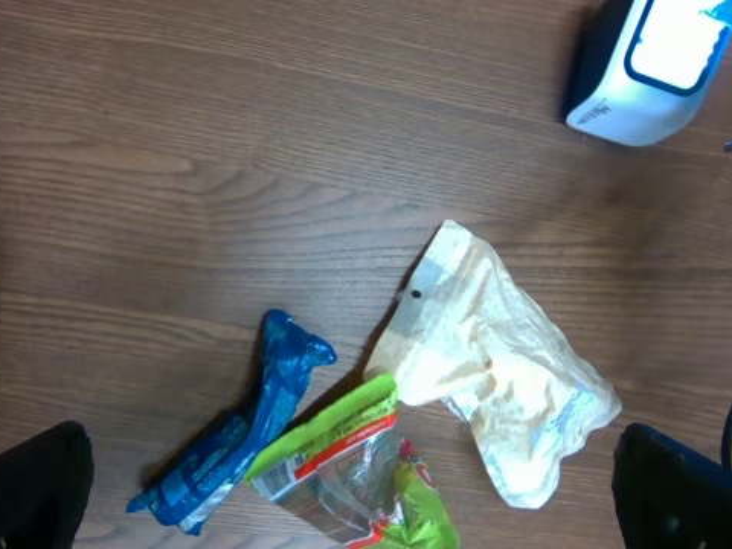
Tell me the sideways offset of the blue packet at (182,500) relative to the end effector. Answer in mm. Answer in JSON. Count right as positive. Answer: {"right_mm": -114}
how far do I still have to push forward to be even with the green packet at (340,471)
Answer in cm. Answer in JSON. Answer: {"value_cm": 17.8}
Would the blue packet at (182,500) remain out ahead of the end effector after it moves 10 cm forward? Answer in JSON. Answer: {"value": true}
